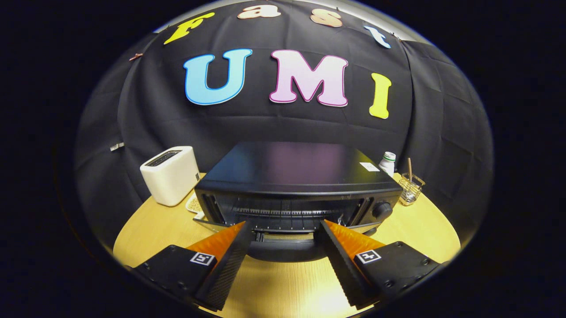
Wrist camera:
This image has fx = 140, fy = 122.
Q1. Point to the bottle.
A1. x=388, y=162

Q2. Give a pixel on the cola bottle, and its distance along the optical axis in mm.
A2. no cola bottle in view

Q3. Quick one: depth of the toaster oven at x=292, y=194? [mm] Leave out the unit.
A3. 168

